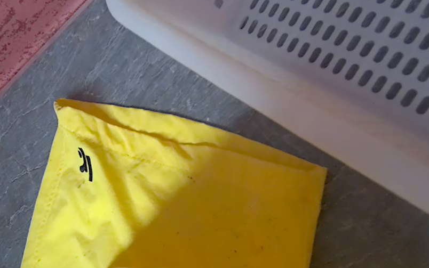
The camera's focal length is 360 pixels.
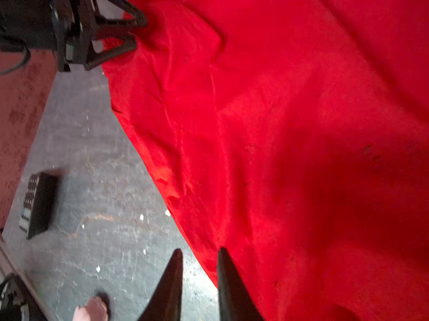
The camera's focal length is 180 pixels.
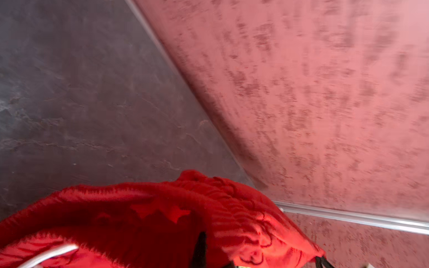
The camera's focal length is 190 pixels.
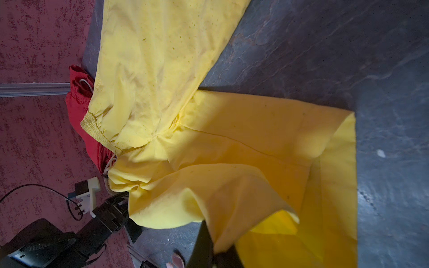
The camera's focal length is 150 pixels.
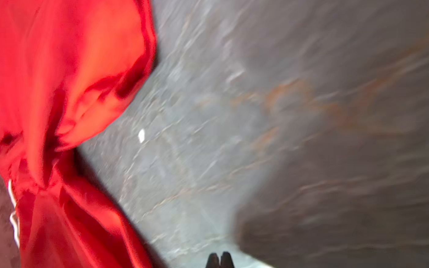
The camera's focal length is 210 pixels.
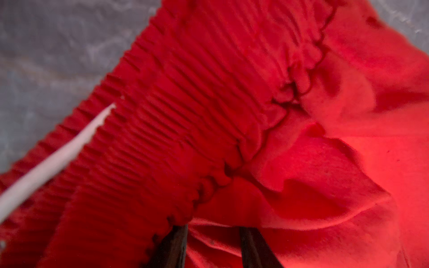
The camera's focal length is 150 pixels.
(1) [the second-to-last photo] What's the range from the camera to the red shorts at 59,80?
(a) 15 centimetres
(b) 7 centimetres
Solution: a
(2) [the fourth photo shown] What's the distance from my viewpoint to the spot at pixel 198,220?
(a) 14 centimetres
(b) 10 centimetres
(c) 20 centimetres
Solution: b
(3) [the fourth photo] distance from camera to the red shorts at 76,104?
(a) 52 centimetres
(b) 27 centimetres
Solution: a
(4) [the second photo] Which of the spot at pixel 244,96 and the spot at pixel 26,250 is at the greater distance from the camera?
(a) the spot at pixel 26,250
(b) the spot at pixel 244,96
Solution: a
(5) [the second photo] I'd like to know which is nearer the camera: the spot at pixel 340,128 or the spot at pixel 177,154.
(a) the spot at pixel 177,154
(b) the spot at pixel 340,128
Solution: b
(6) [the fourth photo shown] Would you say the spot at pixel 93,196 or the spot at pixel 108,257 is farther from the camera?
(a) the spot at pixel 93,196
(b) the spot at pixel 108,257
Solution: b
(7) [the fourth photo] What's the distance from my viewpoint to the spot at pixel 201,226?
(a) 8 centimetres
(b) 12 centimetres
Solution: a
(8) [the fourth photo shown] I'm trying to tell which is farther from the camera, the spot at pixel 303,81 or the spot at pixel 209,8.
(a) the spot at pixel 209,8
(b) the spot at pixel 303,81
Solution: a
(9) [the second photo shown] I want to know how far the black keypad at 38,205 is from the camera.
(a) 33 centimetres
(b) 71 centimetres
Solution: a
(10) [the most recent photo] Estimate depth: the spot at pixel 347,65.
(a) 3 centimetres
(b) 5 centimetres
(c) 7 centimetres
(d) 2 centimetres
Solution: c
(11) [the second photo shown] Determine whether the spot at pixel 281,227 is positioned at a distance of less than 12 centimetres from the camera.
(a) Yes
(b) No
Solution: b
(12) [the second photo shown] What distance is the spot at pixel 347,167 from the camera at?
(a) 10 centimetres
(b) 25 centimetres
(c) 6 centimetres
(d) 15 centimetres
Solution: d
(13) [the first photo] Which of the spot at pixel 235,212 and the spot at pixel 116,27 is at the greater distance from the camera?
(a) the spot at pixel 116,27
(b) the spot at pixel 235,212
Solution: a
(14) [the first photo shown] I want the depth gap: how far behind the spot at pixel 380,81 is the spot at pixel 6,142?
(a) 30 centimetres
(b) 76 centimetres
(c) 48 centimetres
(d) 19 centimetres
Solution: d
